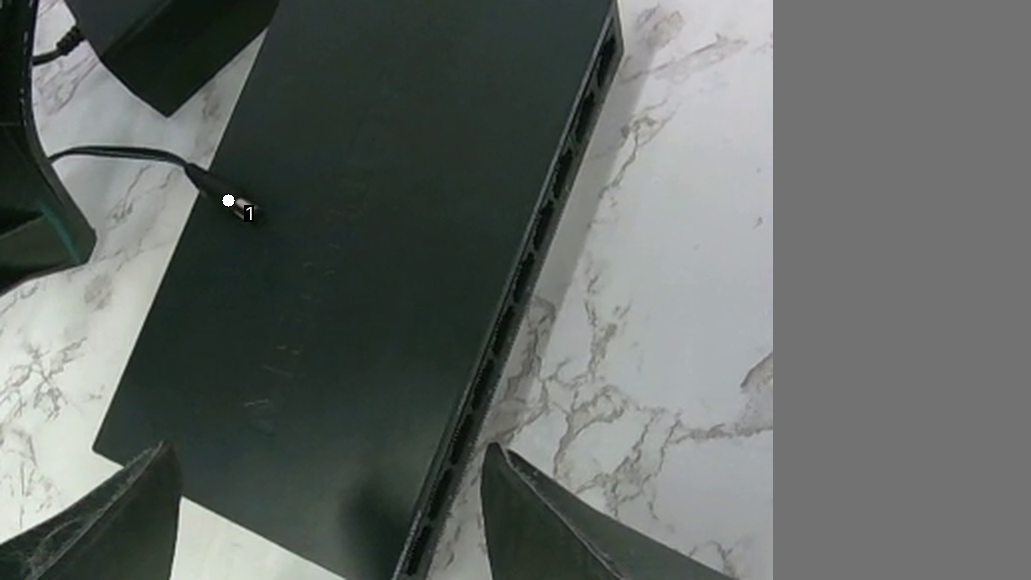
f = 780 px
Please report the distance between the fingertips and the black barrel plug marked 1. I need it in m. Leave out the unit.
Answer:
0.10
